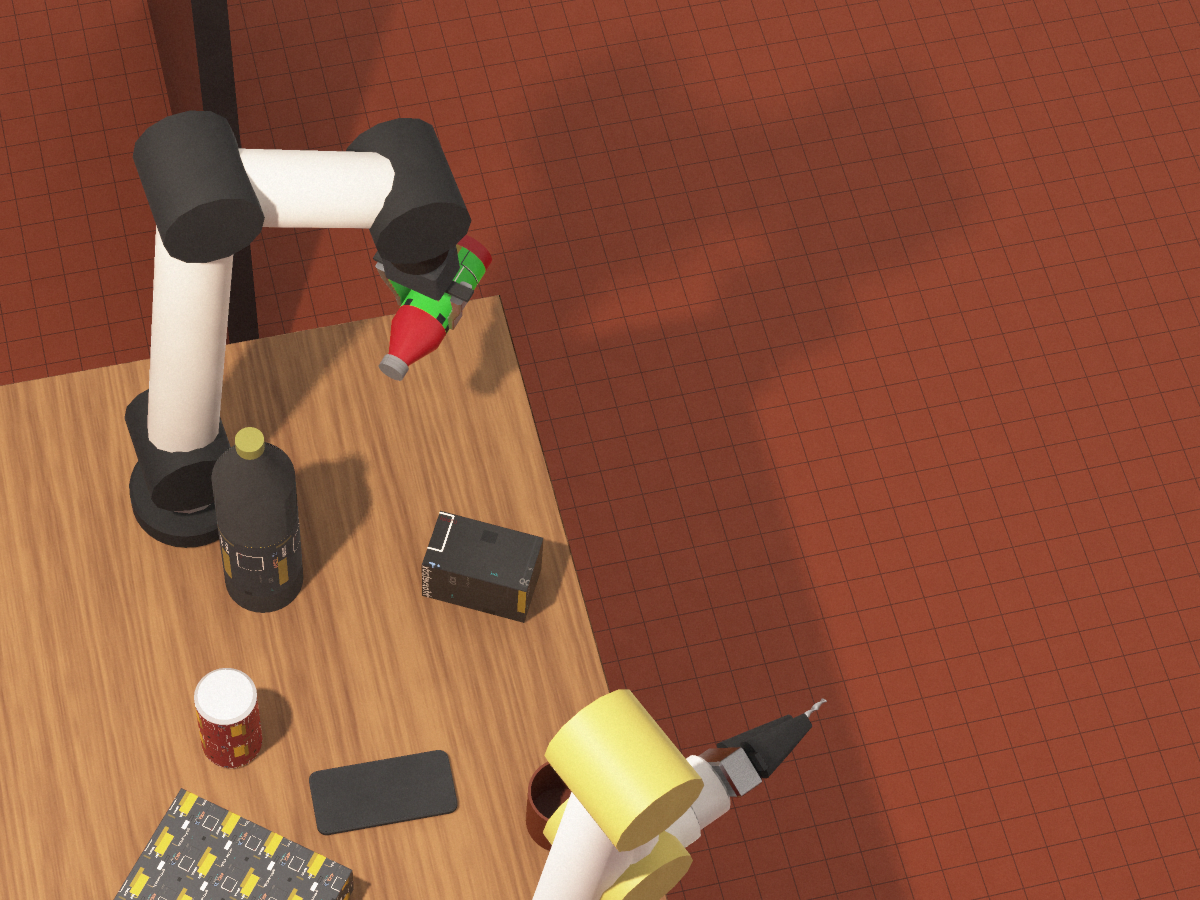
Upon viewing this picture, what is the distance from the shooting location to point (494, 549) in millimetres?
3154

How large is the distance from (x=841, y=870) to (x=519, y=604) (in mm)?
1040

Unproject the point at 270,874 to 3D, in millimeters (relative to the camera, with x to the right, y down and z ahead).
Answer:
(-344, 444, 2972)

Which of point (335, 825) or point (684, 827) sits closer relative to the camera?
point (684, 827)

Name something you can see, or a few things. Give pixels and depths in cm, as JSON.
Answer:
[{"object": "can", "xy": [228, 717], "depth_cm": 298.8}]

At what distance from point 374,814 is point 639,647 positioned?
3.763 feet

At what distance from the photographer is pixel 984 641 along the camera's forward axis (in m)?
4.201

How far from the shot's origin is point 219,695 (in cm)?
300.0

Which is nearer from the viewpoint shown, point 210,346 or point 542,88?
point 210,346

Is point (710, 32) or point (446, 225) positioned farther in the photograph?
point (710, 32)

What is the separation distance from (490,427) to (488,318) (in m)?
0.151

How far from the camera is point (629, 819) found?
245.1 centimetres

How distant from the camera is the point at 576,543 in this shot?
4.247 meters

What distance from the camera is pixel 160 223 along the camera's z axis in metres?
2.714

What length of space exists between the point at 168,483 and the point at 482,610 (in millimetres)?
380

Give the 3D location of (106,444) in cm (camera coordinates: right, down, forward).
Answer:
(-57.0, -0.6, 328.3)

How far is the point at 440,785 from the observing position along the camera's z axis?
308.5 centimetres

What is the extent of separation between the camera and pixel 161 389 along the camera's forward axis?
2.999 metres
